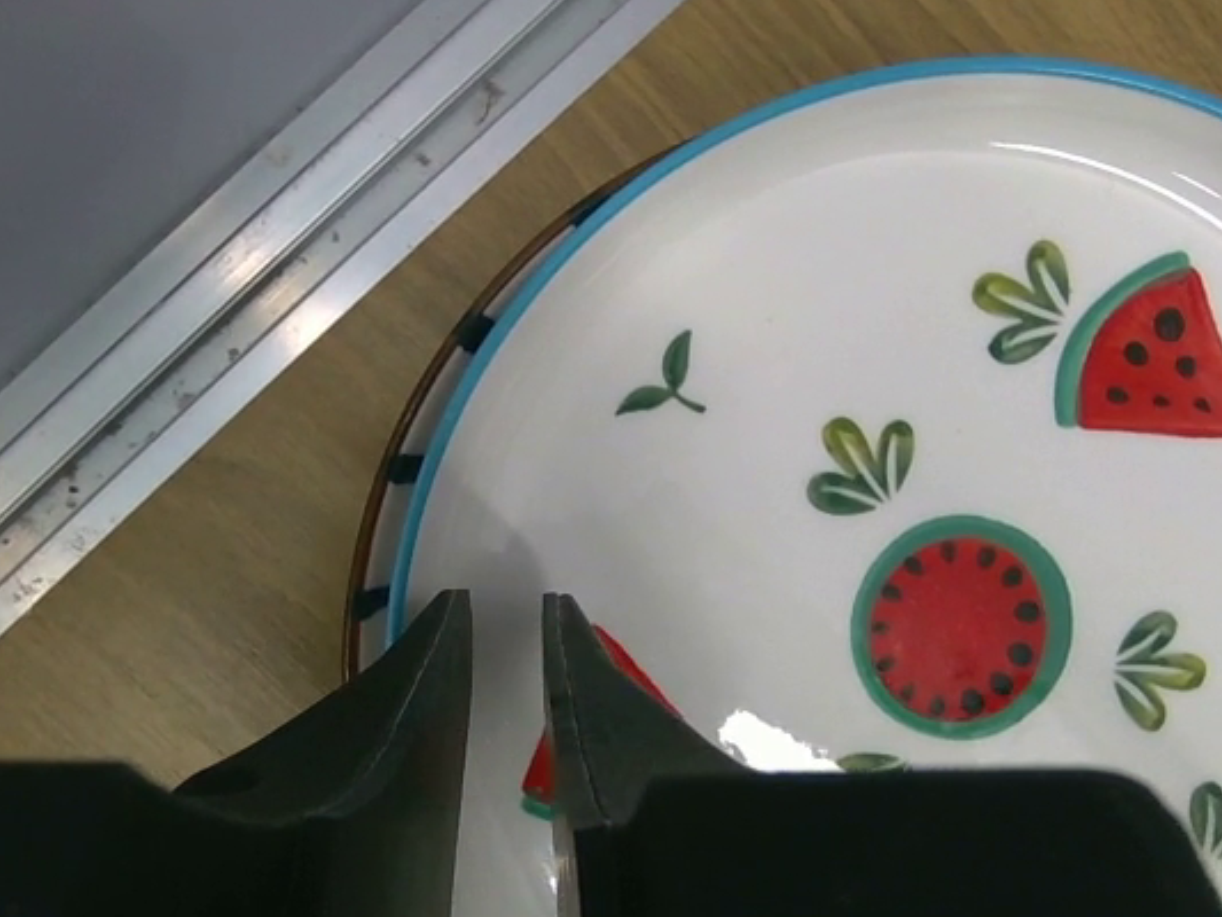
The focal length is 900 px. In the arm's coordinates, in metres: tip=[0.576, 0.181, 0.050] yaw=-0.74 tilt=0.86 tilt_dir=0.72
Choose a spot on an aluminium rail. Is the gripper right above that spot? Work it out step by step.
Aluminium rail: at (239, 287)
Going straight down, the gripper lands at: (501, 612)
Offset right in the image ≈ -0.047 m
Offset up in the image ≈ 0.059 m
Image right, in the arm's axes = (cos(yaw), sin(yaw)) = (cos(-0.74), sin(-0.74)) = (0.738, -0.674)
Image up, in the arm's axes = (-sin(yaw), cos(yaw)) = (0.674, 0.738)
Move = offset right * image right + offset up * image up = -0.047 * (0.738, -0.674) + 0.059 * (0.674, 0.738) = (0.005, 0.075) m
Goal = tip + move = (0.576, 0.181) + (0.005, 0.075) = (0.581, 0.256) m
Distance to move = sqrt(0.005^2 + 0.075^2) = 0.075 m
Lined up (within 0.02 m)? 0.075 >= 0.02, so no
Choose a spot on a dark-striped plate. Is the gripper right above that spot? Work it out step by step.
Dark-striped plate: at (404, 466)
Going straight down, the gripper lands at: (501, 612)
Offset right in the image ≈ -0.016 m
Offset up in the image ≈ 0.025 m
Image right, in the arm's axes = (cos(yaw), sin(yaw)) = (cos(-0.74), sin(-0.74)) = (0.738, -0.674)
Image up, in the arm's axes = (-sin(yaw), cos(yaw)) = (0.674, 0.738)
Move = offset right * image right + offset up * image up = -0.016 * (0.738, -0.674) + 0.025 * (0.674, 0.738) = (0.005, 0.029) m
Goal = tip + move = (0.576, 0.181) + (0.005, 0.029) = (0.581, 0.210) m
Distance to move = sqrt(0.005^2 + 0.029^2) = 0.029 m
Lined up (within 0.02 m)? 0.029 >= 0.02, so no
